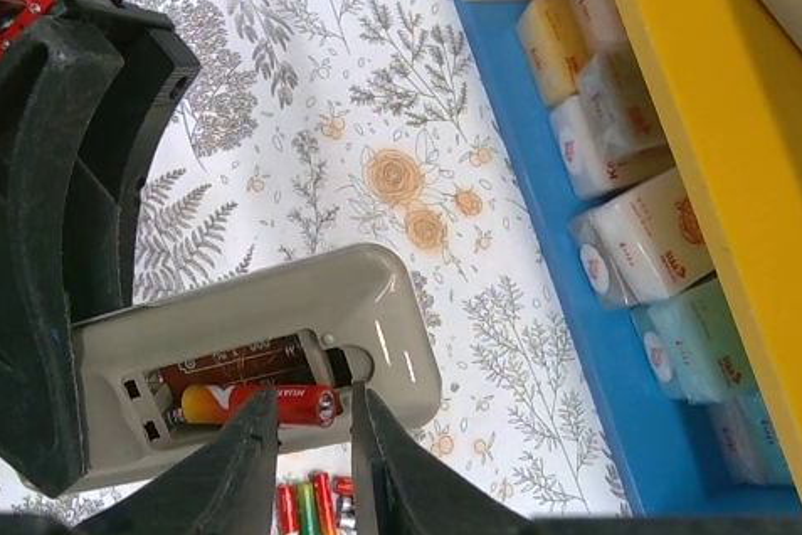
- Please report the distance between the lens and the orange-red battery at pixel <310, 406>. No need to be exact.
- Approx. 16 cm.
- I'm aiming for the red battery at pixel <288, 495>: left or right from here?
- Left.
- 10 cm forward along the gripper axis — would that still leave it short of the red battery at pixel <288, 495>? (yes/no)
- No.
